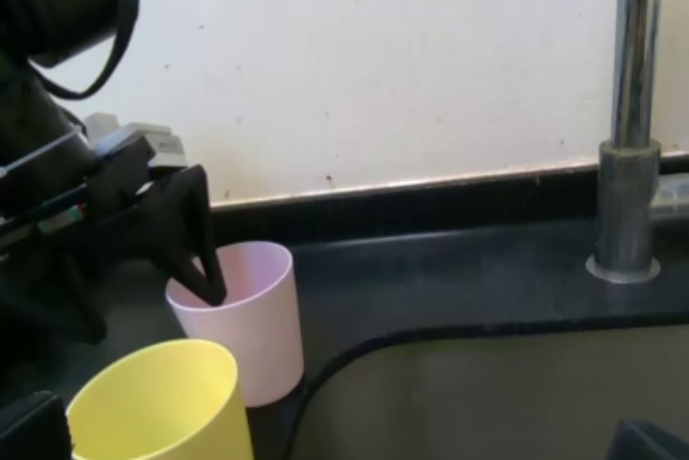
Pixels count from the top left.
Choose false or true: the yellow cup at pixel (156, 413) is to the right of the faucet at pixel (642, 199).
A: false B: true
A
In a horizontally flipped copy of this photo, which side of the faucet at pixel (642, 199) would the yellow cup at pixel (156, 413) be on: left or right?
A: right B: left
A
